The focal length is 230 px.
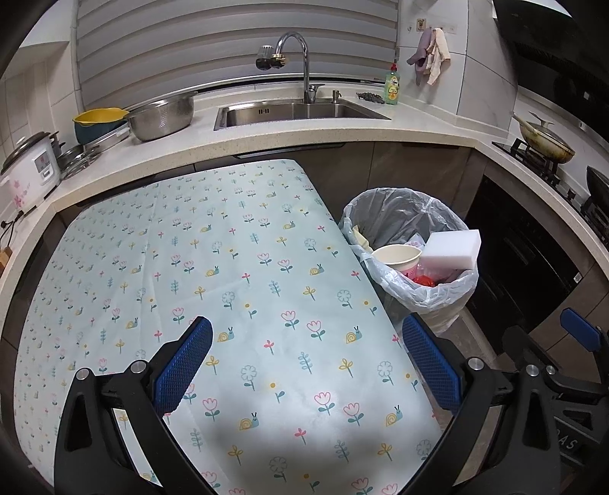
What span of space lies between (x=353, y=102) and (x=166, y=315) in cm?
103.7

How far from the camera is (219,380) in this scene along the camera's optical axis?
0.194 meters

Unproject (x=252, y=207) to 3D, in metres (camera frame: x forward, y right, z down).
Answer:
(0.396, -0.093, -0.069)

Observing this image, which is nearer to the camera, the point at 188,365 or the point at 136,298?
the point at 188,365

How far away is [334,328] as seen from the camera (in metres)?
0.238

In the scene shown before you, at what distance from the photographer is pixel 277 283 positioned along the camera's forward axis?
0.281 m

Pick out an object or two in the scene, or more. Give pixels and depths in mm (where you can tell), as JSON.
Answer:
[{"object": "green soap bottle", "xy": [392, 84], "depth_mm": 870}, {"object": "table", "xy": [228, 267], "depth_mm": 300}, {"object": "metal colander", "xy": [162, 116], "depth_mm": 531}, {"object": "curved tap", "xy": [306, 70], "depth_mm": 769}, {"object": "yellow-rimmed bowl", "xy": [97, 122]}]

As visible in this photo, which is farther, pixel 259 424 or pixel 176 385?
pixel 259 424

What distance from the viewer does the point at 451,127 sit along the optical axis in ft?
2.450

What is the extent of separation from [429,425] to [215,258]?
330 mm

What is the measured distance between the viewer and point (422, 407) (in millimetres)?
168

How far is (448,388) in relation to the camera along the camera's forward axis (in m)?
0.061

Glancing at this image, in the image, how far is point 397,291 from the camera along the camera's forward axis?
0.273 metres

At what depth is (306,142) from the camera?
1.818 ft

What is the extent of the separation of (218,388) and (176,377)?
151mm

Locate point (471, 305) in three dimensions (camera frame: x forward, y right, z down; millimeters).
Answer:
(924, 820, 287)

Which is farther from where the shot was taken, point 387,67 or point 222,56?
point 387,67

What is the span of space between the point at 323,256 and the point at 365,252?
0.185 ft
